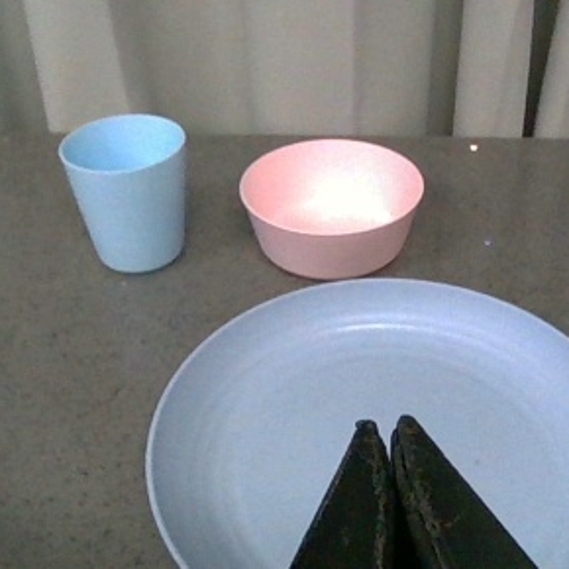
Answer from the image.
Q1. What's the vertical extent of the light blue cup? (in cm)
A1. around 8.4cm

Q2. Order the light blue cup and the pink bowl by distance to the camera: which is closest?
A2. the light blue cup

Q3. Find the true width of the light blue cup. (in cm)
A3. around 6.4cm

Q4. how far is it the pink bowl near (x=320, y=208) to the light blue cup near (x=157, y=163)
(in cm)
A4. around 14.1cm

